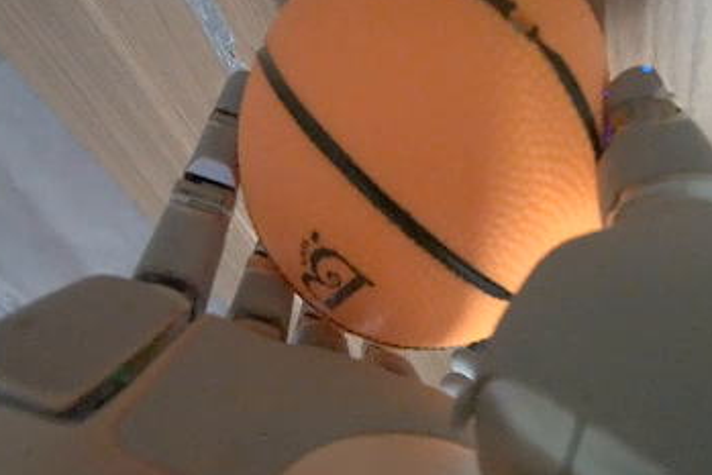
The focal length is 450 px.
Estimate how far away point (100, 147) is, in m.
0.408
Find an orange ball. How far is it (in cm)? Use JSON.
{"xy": [421, 115], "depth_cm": 9.4}
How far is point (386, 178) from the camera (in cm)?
9.7
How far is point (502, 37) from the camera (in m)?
0.091
